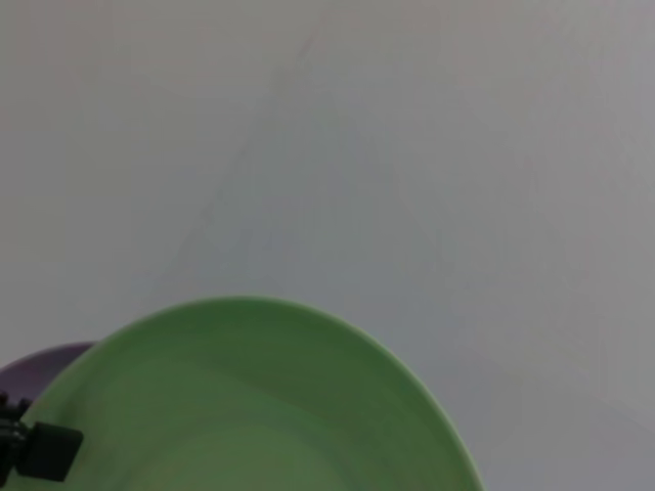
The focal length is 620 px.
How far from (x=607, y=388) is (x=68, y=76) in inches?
24.35

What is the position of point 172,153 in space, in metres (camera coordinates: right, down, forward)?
(-0.170, -0.098, 0.652)

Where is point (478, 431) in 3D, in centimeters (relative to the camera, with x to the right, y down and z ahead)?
(11.9, 15.2, 51.4)

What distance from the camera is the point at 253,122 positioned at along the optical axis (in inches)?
25.65

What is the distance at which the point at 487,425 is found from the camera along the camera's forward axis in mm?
515

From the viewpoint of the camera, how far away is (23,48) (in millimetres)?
677

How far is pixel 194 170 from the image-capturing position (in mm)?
644

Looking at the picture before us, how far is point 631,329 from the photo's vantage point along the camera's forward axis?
515mm

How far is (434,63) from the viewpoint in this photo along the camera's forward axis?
0.635 m

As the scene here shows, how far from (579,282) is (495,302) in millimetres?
72

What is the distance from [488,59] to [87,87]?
427 mm

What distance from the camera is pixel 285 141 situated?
639 mm

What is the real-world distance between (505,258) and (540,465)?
176mm

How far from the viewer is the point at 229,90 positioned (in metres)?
0.665

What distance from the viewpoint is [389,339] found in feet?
1.820

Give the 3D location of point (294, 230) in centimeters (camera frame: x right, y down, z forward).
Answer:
(-4.0, -1.6, 60.7)

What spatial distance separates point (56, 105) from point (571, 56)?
0.536m

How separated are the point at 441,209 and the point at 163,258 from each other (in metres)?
0.278
